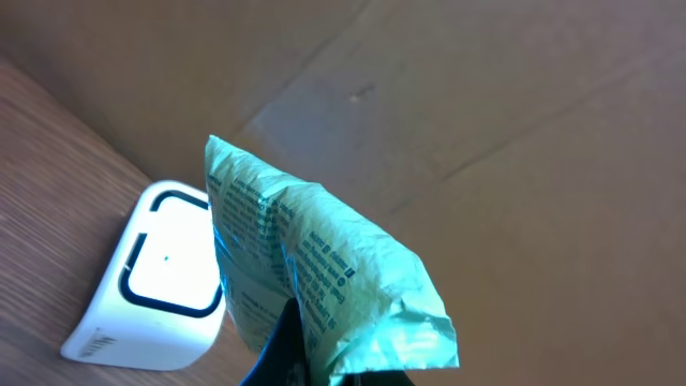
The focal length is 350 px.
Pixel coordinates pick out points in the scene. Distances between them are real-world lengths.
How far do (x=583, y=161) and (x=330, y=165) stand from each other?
19.6cm

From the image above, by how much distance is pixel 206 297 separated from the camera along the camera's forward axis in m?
0.258

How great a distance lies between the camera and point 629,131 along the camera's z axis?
0.236 metres

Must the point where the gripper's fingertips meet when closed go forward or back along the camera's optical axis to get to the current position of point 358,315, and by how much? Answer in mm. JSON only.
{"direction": "back", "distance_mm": 28}

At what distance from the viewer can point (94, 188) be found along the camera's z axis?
31.0cm

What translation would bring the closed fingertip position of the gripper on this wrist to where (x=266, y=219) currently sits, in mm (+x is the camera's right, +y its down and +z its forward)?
(-21, -27, 4)

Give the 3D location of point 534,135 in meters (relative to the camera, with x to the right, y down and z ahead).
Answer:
(0.143, -0.041, 0.253)

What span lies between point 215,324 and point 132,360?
0.064m

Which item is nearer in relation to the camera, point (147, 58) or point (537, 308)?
point (147, 58)

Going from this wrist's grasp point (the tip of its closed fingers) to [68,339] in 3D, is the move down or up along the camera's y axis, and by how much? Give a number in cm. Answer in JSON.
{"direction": "down", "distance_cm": 6.1}

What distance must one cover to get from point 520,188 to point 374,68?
14.9 cm

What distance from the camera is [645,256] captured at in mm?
282

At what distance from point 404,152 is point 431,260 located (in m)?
0.117

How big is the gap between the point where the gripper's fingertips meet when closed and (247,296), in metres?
0.038

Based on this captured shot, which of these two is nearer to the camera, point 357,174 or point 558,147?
point 558,147

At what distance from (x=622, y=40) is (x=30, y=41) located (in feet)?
1.564

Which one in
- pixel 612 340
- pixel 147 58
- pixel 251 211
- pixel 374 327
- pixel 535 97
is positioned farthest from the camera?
pixel 612 340

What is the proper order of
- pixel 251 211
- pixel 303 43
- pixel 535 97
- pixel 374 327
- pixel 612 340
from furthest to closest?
1. pixel 612 340
2. pixel 303 43
3. pixel 535 97
4. pixel 251 211
5. pixel 374 327

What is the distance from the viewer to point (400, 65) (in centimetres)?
25.1

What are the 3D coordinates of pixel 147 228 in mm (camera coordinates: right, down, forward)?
(-134, 26, 241)

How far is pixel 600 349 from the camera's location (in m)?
0.340

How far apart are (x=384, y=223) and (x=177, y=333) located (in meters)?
0.192

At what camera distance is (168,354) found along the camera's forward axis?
252mm

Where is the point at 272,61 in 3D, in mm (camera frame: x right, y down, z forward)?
(-53, -102, 273)

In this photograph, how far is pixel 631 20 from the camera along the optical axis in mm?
205

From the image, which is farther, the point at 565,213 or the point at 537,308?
the point at 537,308

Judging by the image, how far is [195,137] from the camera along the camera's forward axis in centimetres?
33.0
